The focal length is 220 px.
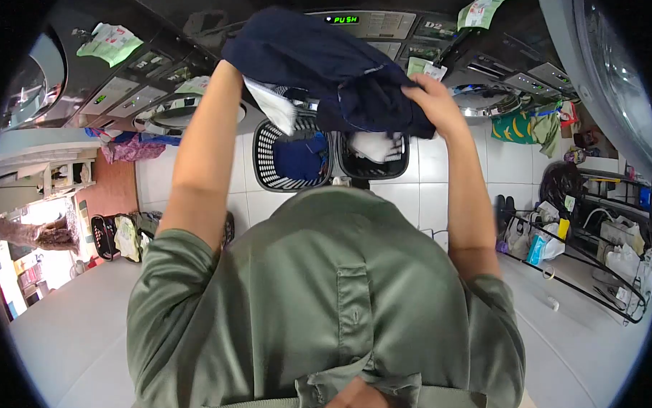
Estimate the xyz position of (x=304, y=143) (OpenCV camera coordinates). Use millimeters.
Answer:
(-117, -334, 1182)

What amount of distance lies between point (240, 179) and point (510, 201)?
205.6 cm

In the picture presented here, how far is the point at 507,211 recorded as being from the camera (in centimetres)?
126.0

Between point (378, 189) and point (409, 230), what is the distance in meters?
1.28

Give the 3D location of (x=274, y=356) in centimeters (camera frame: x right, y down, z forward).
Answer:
(-3.9, 11.3, 13.4)

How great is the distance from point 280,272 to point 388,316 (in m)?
0.10

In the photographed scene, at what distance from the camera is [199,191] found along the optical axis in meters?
0.24

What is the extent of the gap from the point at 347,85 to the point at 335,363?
324 millimetres

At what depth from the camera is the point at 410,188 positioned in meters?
1.38

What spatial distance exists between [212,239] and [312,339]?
16.4 centimetres

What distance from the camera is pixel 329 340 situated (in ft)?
0.49

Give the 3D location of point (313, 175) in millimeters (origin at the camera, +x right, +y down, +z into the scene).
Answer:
(-74, -165, 1262)

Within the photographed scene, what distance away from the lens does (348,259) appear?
20.7 centimetres

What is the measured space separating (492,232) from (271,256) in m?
0.32

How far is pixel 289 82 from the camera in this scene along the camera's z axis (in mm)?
281

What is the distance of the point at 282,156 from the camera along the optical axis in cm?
121.4

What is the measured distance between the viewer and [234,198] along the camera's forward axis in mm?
1443

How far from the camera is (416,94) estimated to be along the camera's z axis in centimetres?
28.0
